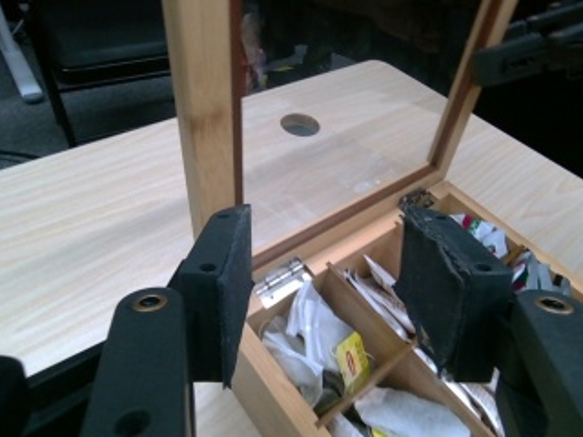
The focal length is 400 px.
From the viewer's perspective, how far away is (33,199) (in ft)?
1.19

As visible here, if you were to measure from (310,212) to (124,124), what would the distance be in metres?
1.37

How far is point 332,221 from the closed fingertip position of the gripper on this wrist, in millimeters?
155

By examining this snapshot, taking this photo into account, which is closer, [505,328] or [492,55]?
[505,328]

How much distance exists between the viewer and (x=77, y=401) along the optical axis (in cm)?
6.1

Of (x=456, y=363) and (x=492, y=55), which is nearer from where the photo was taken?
(x=456, y=363)

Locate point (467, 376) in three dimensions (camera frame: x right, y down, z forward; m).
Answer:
(0.036, 0.032, 0.079)

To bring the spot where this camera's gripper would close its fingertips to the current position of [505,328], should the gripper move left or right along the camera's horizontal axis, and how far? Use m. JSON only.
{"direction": "right", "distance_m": 0.029}

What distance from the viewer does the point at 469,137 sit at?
20.76 inches

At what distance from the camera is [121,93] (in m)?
1.56

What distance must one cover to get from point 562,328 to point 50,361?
302mm

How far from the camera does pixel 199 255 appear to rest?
3.18 inches

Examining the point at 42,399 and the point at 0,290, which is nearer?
the point at 42,399

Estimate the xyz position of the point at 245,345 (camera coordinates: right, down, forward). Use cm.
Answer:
(-2.5, 6.9, 21.6)

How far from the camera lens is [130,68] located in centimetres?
100.1

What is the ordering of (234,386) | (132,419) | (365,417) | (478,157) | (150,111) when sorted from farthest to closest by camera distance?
1. (150,111)
2. (478,157)
3. (234,386)
4. (365,417)
5. (132,419)

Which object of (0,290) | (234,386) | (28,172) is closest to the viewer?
(234,386)

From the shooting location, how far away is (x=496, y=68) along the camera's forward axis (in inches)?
9.56

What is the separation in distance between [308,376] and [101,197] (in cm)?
27.0

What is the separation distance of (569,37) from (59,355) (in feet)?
1.23

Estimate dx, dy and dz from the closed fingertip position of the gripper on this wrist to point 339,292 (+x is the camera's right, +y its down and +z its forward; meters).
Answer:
(0.021, 0.040, 0.143)

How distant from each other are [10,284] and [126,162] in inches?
6.29

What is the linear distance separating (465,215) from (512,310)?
0.888 feet

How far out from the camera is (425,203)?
320 mm

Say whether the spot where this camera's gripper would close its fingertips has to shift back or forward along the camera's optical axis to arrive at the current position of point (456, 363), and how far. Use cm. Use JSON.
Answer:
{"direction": "back", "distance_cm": 3.5}

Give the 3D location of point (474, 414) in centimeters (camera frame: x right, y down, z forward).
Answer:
(9.6, 10.3, 20.5)

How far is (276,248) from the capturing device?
0.801ft
